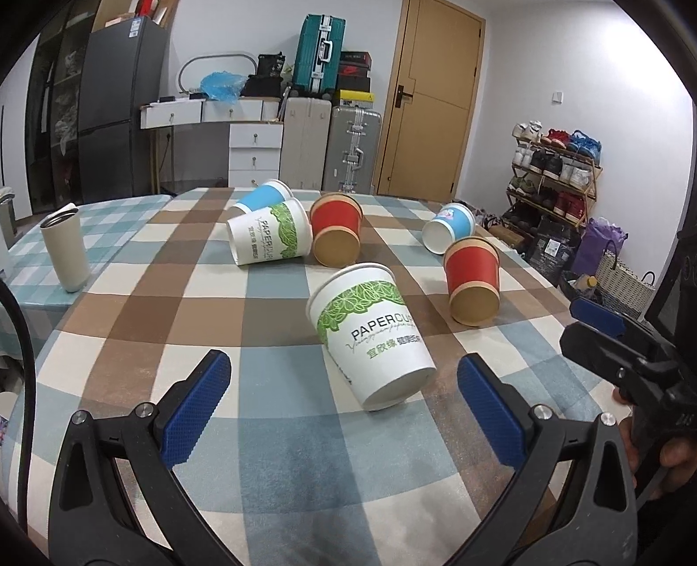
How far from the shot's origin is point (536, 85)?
4.520 feet

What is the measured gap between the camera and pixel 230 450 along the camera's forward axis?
13.2 cm

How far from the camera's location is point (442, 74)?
1918 millimetres

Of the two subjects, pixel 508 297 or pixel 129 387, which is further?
pixel 508 297

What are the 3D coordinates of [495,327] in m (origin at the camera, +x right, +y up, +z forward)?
(0.164, -0.051, 0.271)

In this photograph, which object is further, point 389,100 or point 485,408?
point 389,100

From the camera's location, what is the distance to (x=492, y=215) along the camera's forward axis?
2019 mm

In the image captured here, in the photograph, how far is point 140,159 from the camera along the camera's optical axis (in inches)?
53.92

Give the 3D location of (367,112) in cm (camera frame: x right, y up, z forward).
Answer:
(13.5, 113.6, 155.8)

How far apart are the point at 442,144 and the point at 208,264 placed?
266.2 centimetres

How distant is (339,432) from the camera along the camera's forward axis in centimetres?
15.8

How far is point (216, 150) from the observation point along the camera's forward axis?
1.790 m

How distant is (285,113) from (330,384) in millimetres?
1752

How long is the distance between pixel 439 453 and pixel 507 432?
4.28 inches

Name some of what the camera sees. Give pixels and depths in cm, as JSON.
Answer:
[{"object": "checked desk", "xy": [129, 314], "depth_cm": 20.3}]

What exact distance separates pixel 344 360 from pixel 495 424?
107 millimetres

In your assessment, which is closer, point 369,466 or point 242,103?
point 369,466

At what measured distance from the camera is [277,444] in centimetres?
14.4
